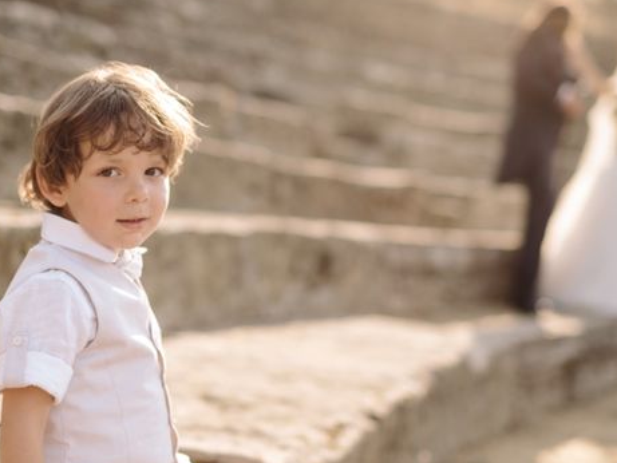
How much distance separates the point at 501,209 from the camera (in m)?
6.44

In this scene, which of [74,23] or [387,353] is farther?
[74,23]

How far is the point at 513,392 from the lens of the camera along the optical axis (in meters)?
4.33

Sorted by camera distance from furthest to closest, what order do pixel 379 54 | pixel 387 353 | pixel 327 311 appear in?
1. pixel 379 54
2. pixel 327 311
3. pixel 387 353

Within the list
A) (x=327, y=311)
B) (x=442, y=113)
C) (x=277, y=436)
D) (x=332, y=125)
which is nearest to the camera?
(x=277, y=436)

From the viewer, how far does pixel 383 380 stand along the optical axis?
2959 mm

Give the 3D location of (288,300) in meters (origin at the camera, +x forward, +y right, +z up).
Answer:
(4.25, -0.09, -0.31)

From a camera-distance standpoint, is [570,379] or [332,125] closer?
[570,379]

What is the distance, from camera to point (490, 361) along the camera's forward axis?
13.1 feet

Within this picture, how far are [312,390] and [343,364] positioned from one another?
421 mm

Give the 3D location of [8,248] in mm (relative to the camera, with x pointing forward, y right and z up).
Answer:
(2564, -826, -46)

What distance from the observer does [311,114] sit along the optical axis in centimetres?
674

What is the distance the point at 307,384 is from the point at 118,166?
1.45 m

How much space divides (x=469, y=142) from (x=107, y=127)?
6.45 meters

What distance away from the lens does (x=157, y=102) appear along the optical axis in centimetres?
151

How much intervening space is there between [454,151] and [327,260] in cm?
329

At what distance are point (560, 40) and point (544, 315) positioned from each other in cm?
161

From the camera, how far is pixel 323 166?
5621mm

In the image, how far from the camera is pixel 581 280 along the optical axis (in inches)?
237

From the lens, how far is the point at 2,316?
1.40 m

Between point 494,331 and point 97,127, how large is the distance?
11.1 feet

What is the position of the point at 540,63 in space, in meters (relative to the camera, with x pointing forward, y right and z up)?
(5.49, 1.34, 0.98)
